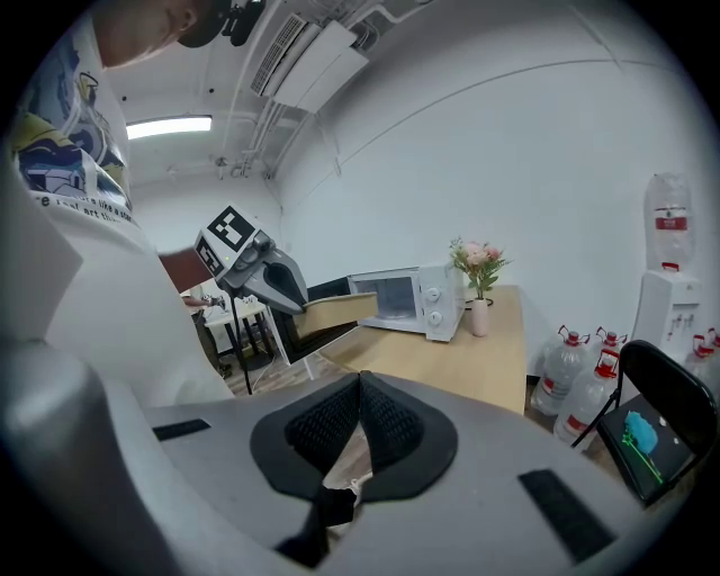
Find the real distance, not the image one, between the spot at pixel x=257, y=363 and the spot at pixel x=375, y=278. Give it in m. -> It comes to 2.177 metres.
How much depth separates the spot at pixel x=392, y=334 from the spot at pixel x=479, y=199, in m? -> Around 0.233 metres deeper.
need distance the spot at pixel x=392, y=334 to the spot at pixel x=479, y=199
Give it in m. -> About 0.993 metres, straight-line.
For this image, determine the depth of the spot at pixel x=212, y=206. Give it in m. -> Depth: 2.095 metres.
